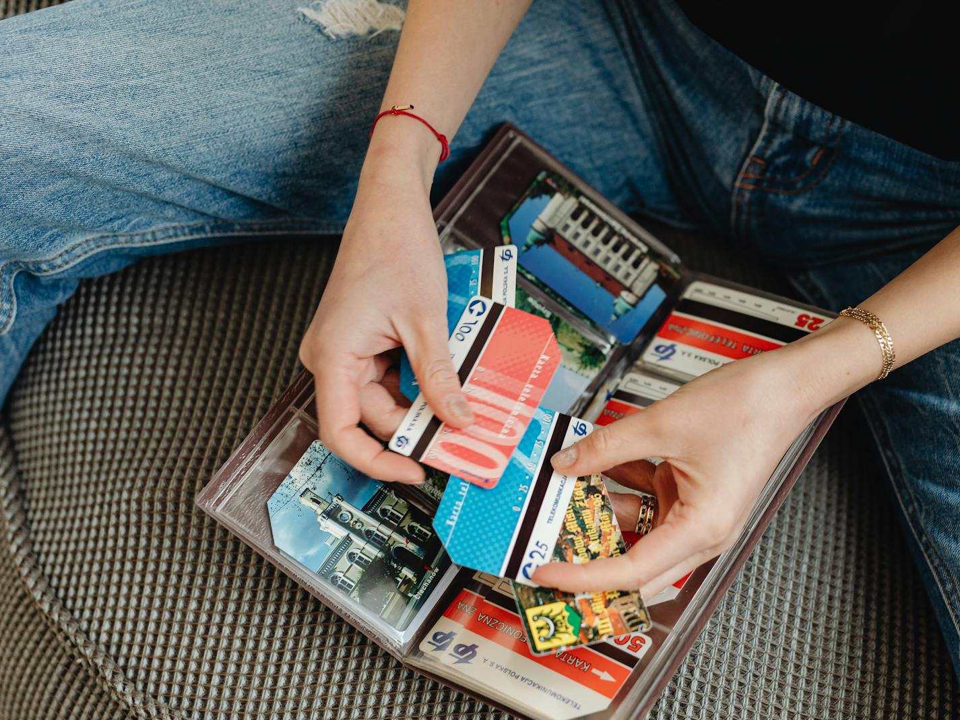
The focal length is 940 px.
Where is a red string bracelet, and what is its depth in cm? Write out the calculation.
Pixel: (405, 112)
Endpoints: (382, 111), (448, 143)
Size in the image = sqrt((448 - 382)^2 + (143 - 111)^2) = 73 px
Real size: about 3.6 cm
Distance from the camera = focal length * real size / size in the image = 940 * 3.6 / 73 = 46.4 cm
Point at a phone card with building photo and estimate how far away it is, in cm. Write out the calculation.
Pixel: (361, 539)
Endpoints: (289, 475), (434, 604)
Size in the image = sqrt((434 - 289)^2 + (604 - 475)^2) = 194 px
Real size: about 9.3 cm
Distance from the camera = focal length * real size / size in the image = 940 * 9.3 / 194 = 45.1 cm
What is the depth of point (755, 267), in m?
0.609
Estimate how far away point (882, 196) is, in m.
0.514
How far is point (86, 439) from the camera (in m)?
0.527
